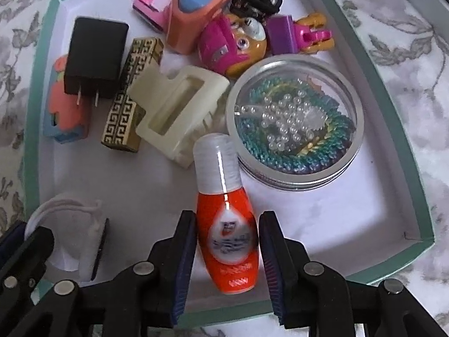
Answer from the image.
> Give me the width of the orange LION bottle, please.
Maybe 2.4 cm.
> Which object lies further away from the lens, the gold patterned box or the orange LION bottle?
The gold patterned box lies farther out.
